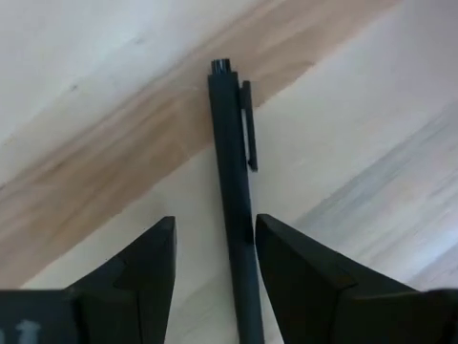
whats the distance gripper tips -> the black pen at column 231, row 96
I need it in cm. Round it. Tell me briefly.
5 cm in a straight line.
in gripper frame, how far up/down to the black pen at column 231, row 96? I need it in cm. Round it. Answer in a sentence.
Shift 5 cm up.
